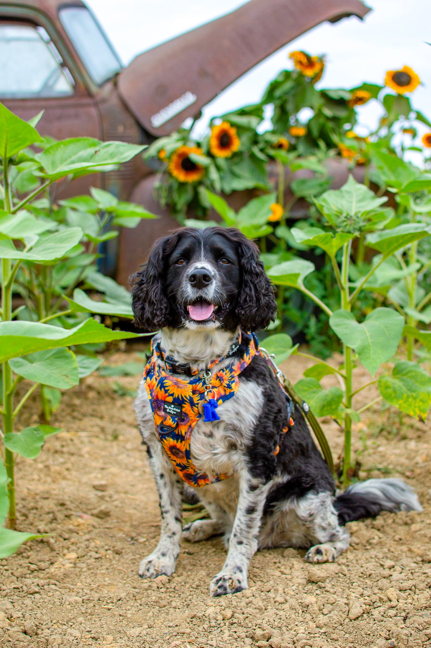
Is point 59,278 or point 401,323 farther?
point 59,278

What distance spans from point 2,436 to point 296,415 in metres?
1.32

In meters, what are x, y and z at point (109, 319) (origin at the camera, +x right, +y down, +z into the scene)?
(-1.00, -0.04, 5.45)

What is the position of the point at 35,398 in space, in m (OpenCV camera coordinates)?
(-1.37, 0.57, 4.40)

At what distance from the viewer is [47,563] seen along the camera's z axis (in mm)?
2453

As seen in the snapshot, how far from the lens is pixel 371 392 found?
471 centimetres

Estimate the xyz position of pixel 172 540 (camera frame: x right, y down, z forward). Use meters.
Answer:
(-0.19, 0.94, 2.52)

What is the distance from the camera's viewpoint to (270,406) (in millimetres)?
2422

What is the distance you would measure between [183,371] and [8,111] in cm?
116

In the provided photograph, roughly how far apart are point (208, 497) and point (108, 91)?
3956mm

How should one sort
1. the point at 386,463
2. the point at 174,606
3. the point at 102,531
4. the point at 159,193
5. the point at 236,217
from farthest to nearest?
1. the point at 159,193
2. the point at 236,217
3. the point at 386,463
4. the point at 102,531
5. the point at 174,606

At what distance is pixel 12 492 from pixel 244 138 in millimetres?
3848

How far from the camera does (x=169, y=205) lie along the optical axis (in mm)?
5215

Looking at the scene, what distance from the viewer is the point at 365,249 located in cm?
532

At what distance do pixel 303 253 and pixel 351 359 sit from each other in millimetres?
2836

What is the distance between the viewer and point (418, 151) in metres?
4.86

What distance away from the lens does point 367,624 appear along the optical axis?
6.59ft

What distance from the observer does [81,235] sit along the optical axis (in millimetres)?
2135

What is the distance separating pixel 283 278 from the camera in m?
2.79

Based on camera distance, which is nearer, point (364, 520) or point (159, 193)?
point (364, 520)

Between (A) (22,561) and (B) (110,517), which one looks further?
(B) (110,517)

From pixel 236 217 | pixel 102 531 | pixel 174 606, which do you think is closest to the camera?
pixel 174 606

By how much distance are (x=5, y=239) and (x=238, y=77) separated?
3.99 m
